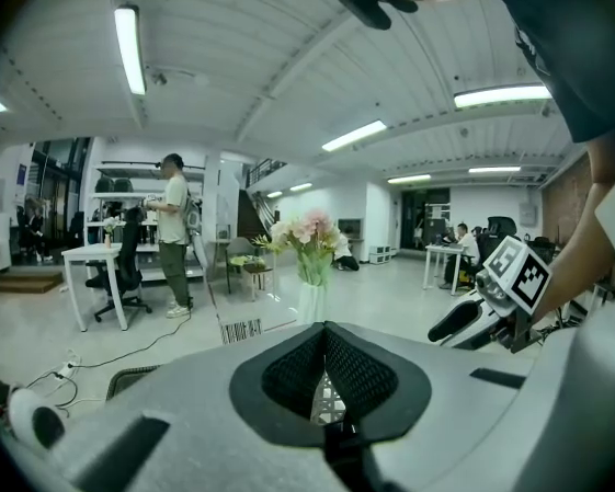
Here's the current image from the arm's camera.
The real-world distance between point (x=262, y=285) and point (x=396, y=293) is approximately 7 ft.
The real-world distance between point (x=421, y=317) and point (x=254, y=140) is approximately 14 ft.
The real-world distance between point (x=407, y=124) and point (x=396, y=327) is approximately 10 ft.
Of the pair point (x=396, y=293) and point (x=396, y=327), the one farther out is point (x=396, y=293).
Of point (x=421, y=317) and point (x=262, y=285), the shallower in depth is point (x=421, y=317).
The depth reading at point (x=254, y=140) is 10 ft.
